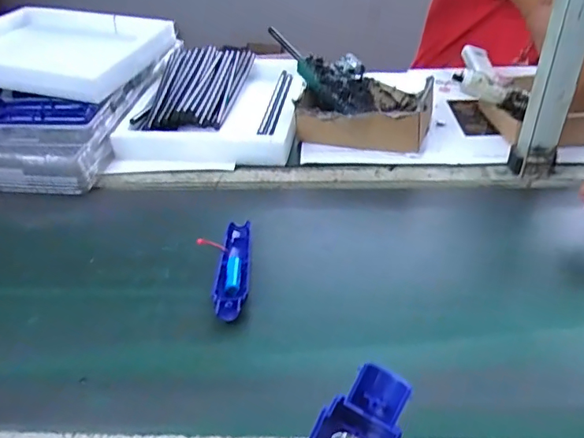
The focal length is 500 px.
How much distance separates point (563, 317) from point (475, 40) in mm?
725

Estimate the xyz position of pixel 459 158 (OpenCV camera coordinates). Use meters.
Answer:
(0.261, -0.094, 0.787)

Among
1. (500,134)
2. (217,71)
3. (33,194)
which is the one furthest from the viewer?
(217,71)

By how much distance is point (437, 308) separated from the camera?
0.587 m

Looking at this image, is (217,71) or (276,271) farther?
(217,71)

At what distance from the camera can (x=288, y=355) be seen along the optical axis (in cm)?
53.6

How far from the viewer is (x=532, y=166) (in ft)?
2.419

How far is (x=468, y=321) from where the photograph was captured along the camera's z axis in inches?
22.58

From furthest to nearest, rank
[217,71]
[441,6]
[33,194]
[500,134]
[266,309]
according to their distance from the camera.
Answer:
[441,6], [217,71], [500,134], [33,194], [266,309]

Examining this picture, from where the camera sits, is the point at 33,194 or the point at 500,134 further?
the point at 500,134

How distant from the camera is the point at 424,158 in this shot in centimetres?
79.1

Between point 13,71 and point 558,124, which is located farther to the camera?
point 13,71

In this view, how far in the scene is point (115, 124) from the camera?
0.833 meters

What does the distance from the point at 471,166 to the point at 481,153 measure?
41 mm

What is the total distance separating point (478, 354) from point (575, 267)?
201 millimetres

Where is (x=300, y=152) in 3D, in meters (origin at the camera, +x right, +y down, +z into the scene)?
(0.014, -0.108, 0.814)

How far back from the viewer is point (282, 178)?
78.3 centimetres

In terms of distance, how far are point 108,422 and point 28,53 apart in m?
0.876

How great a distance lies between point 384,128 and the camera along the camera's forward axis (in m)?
0.784

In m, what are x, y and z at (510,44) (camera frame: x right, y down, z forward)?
(0.455, -0.364, 1.050)

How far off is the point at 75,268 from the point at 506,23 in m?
0.944

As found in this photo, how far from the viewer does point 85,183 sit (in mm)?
761

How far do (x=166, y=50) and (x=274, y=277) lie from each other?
671mm
